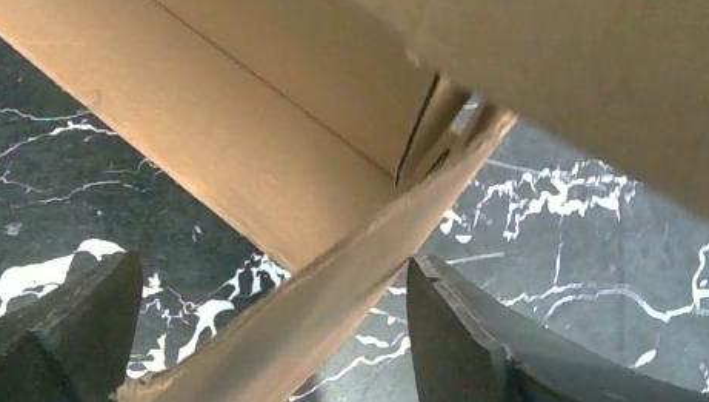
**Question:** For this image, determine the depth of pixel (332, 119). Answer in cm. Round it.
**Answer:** Relative to the camera, pixel (332, 119) sits at a depth of 28 centimeters.

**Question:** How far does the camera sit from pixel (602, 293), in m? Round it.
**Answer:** In this image, the depth of pixel (602, 293) is roughly 0.28 meters.

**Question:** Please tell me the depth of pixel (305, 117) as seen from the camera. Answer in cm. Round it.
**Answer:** The estimated depth of pixel (305, 117) from the camera is 28 centimeters.

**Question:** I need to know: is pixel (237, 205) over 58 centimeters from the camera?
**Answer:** no

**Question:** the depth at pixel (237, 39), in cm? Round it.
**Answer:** The z-distance from the camera to pixel (237, 39) is 27 centimeters.

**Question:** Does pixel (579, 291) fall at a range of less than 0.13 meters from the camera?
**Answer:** no

